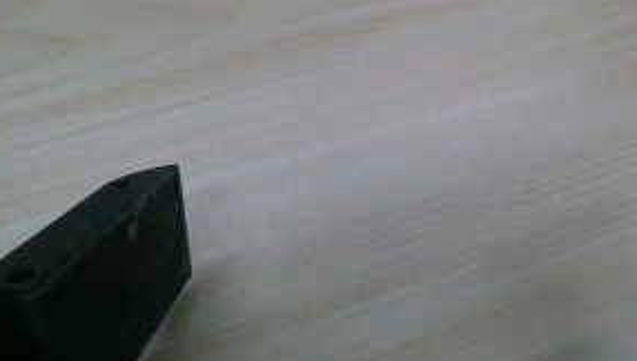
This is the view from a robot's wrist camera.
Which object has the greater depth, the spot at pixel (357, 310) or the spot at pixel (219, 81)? the spot at pixel (219, 81)
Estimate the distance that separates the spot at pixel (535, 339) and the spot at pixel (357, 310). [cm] 3.8 cm
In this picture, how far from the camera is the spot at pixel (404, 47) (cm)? 13.6 cm
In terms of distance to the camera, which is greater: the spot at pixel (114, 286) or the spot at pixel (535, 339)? the spot at pixel (535, 339)
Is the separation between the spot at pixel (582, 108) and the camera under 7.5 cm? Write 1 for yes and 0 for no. 0
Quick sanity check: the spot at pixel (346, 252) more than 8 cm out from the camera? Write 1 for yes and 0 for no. 1
